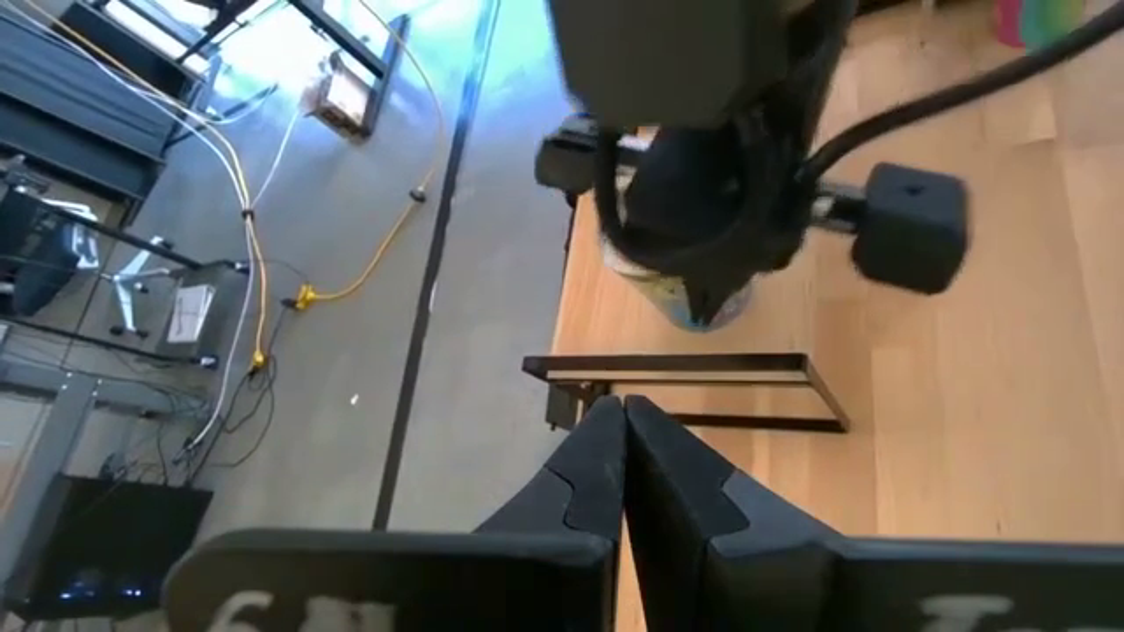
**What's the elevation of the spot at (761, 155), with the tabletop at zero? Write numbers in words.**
three hundred forty-four millimetres

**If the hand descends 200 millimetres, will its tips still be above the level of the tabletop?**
yes

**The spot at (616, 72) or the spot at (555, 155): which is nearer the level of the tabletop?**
the spot at (555, 155)

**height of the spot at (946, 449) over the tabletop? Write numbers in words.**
zero millimetres

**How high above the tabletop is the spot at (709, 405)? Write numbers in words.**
zero millimetres

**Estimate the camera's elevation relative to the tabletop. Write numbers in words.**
five hundred nine millimetres

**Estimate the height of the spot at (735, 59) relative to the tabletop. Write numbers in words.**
three hundred ninety-nine millimetres

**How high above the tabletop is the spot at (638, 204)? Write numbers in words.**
three hundred fifty-one millimetres

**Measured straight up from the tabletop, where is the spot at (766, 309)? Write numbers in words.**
one hundred forty-five millimetres

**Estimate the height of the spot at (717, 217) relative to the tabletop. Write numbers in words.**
three hundred forty-one millimetres

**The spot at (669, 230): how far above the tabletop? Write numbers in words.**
three hundred forty-four millimetres

